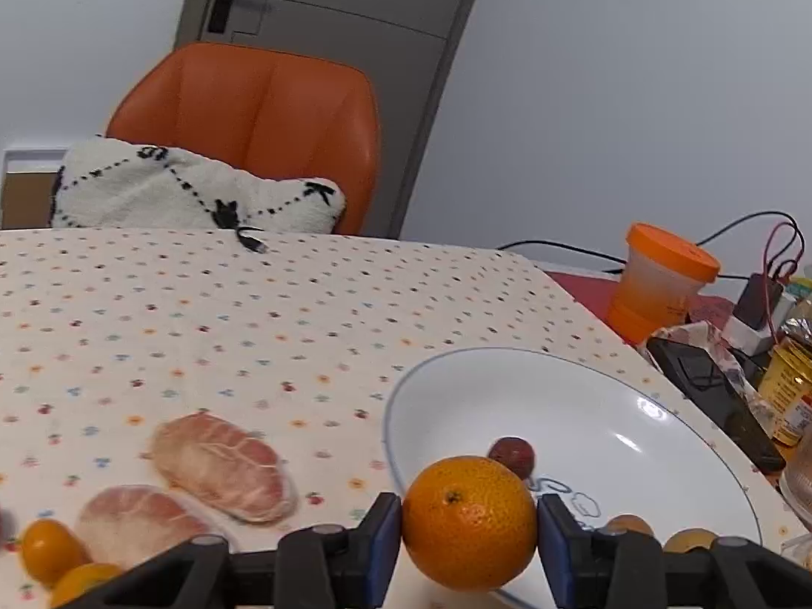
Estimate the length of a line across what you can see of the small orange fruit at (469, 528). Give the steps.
True size ≈ 3.6 cm
Opposite edges: (469, 456), (469, 590)
Size in pixels = 590 − 456 = 134 px
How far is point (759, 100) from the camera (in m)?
0.824
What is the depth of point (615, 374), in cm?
45.4
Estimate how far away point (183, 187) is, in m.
0.700
